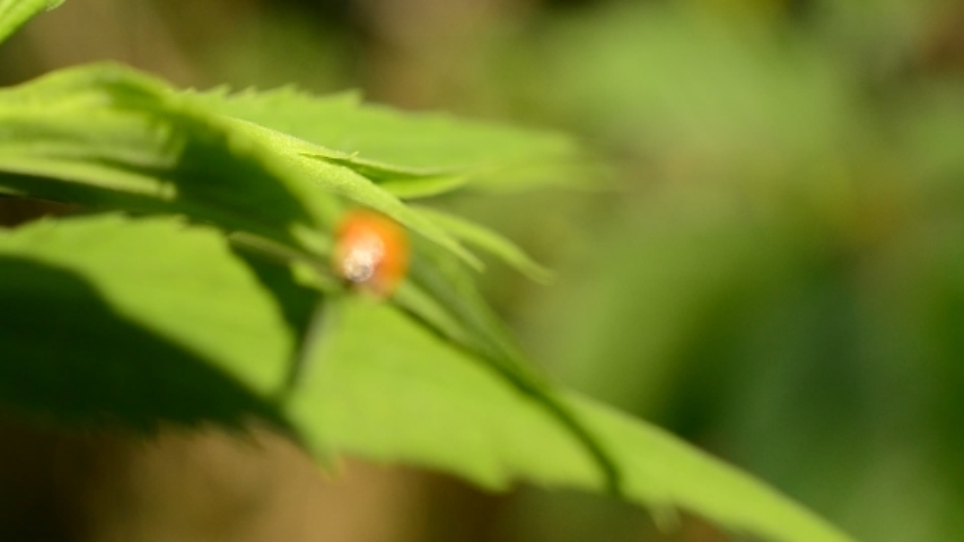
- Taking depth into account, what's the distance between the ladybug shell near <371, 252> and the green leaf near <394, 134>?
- 0.9 centimeters
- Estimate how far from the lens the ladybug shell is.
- 10.8 centimeters
